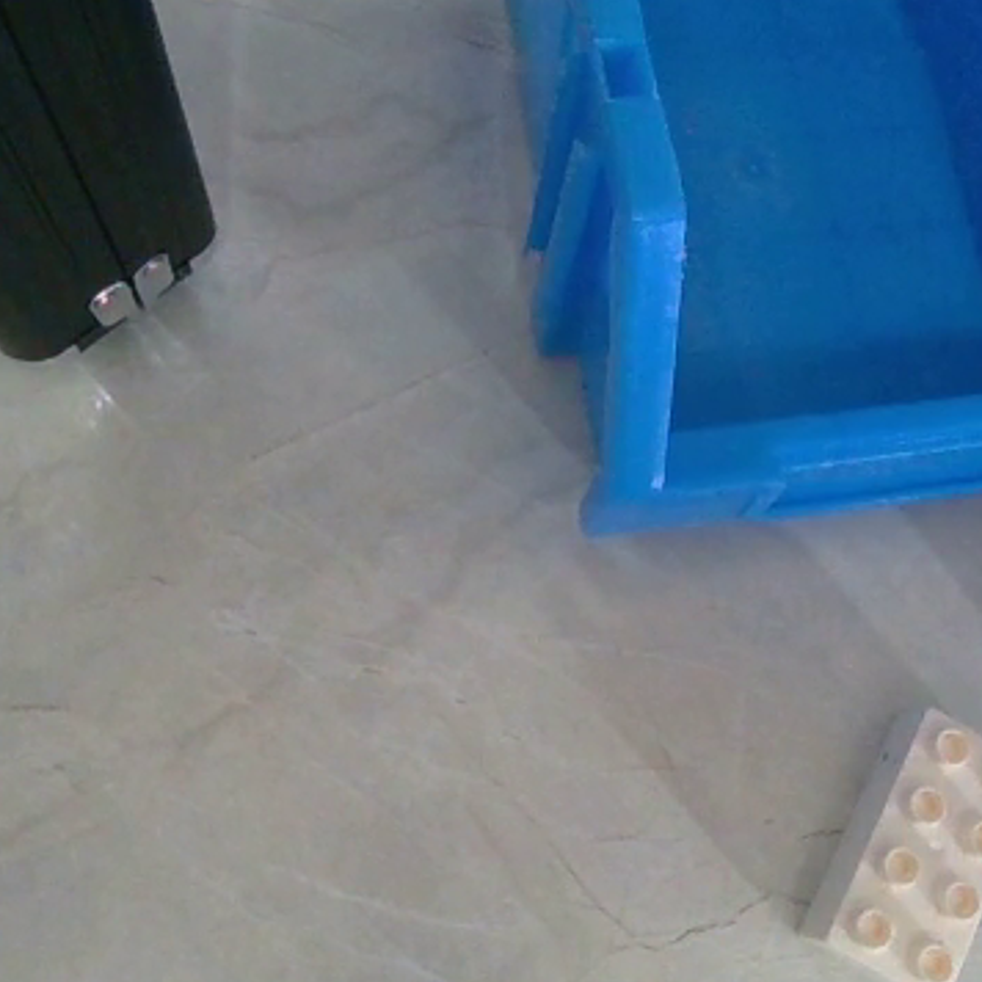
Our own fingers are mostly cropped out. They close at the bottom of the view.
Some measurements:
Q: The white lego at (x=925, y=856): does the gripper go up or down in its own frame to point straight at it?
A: Move down.
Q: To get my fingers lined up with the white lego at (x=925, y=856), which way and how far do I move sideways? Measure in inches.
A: That's 4.0 in right.
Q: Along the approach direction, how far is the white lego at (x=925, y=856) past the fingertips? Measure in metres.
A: Around 0.129 m forward.
